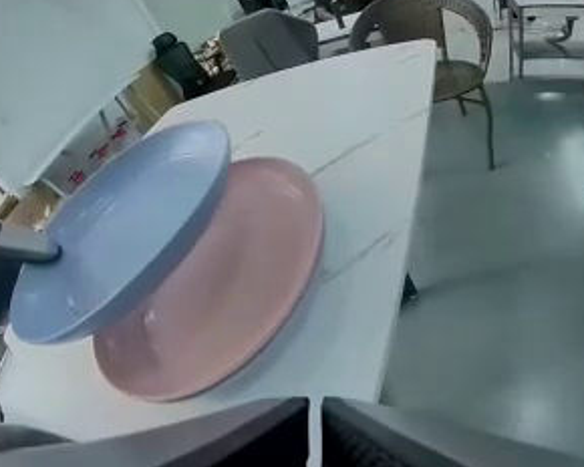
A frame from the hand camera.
Q1. Tell which is farther away: the blue plate near [115, 230] or point [564, 302].
A1. point [564, 302]

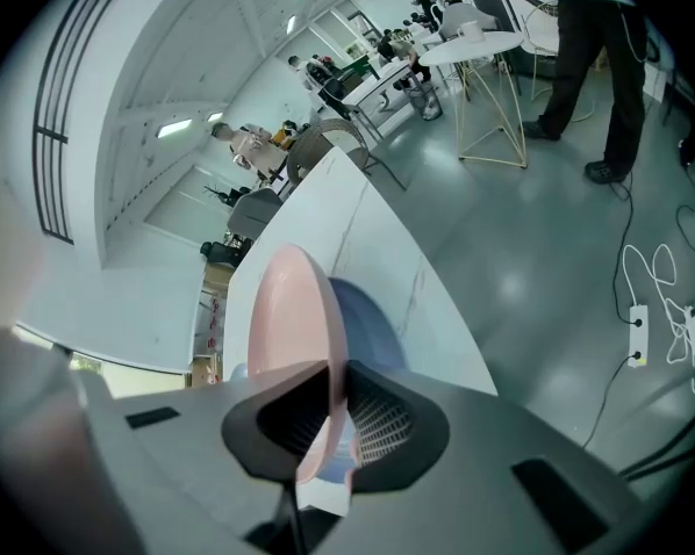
Q2. Tell which is farther away: point [477, 289] or point [191, 243].
A2. point [191, 243]

